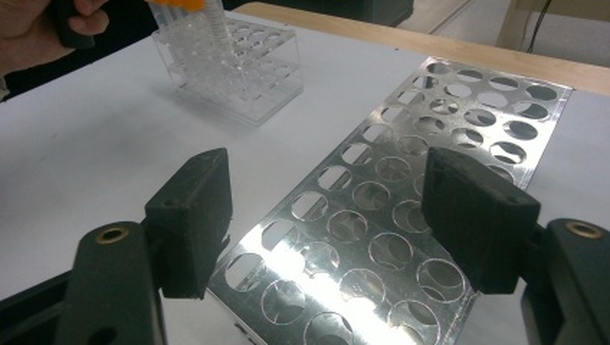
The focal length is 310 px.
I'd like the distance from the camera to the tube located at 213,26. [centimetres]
30.5 centimetres
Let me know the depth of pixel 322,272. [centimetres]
14.0 centimetres
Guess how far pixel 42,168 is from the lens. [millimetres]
328 millimetres
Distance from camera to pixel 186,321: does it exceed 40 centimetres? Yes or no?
no
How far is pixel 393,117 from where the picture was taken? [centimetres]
21.1 centimetres
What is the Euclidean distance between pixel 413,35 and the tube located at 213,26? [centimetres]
32.5 centimetres
